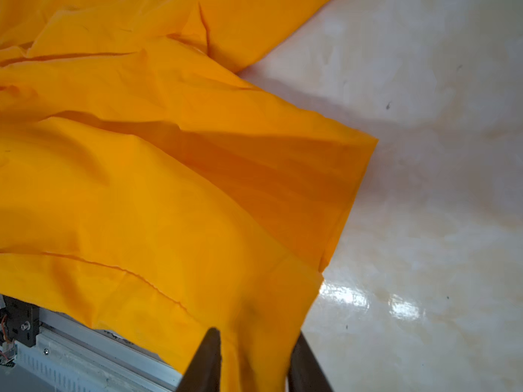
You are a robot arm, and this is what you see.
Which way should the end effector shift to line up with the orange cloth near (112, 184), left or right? I'd say left.
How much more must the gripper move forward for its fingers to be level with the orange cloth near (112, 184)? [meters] Close to 0.140 meters.
